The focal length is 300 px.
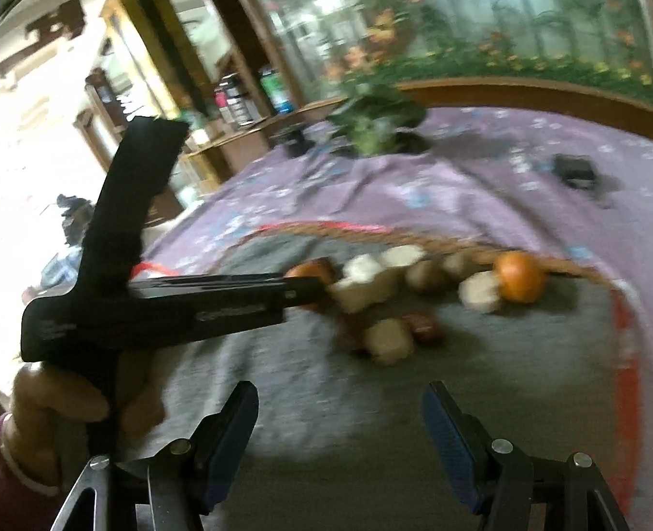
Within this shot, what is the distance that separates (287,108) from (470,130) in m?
1.316

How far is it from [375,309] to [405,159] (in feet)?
0.798

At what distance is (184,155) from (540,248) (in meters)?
2.360

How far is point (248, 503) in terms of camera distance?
0.125 metres

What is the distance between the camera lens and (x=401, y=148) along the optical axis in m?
0.400

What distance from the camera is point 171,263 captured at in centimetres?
43.1

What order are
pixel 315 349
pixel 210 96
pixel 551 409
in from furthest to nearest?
pixel 210 96, pixel 315 349, pixel 551 409

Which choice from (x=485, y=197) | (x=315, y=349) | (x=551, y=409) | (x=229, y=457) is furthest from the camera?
(x=485, y=197)

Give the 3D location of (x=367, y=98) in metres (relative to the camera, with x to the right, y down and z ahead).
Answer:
(0.054, -0.237, 0.368)

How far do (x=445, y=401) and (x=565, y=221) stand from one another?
22.7 centimetres

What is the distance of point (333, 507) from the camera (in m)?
0.112

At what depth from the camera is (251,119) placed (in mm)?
1687

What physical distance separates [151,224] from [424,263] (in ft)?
14.120

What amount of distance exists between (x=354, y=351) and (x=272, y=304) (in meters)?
0.065

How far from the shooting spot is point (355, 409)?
153 millimetres

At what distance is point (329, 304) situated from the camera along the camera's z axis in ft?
0.726

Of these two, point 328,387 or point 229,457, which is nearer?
point 229,457

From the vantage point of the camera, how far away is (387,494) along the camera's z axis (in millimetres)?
110

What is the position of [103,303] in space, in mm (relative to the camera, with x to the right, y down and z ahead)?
(-84, 11, 88)

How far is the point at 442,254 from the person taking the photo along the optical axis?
0.699 ft

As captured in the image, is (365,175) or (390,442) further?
(365,175)

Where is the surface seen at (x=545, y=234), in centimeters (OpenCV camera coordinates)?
(18.1, -3.3, 19.9)
